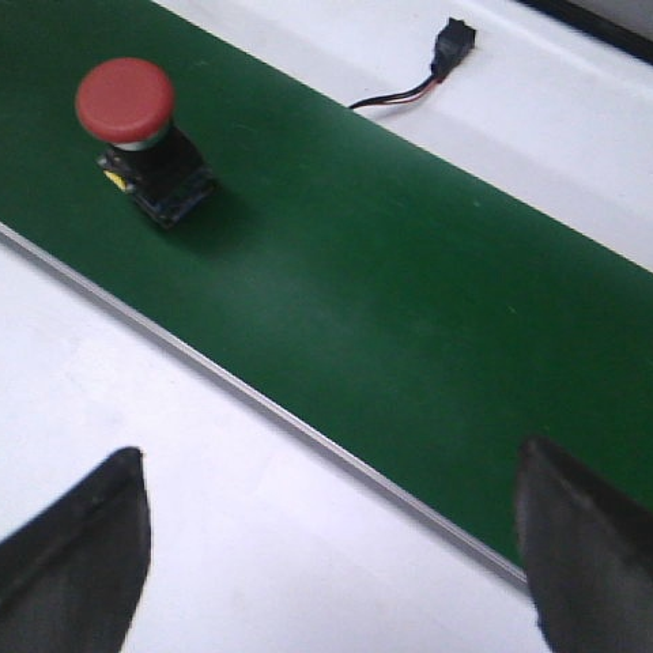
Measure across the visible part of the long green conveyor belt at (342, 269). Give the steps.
True span ≈ 14.2 cm
Edge pixels: (273, 397), (410, 145)
Span in the image = √((410 - 273)² + (397 - 145)²) = 287 px
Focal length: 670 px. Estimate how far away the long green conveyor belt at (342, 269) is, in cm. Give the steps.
Depth = focal length × true span / span in the image = 670 × 14.2 / 287 = 33.1 cm
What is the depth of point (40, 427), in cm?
36.5
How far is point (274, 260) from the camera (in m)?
0.315
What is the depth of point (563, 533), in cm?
9.5
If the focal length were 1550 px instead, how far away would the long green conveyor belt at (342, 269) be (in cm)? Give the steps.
Depth = focal length × true span / span in the image = 1550 × 14.2 / 287 = 76.7 cm
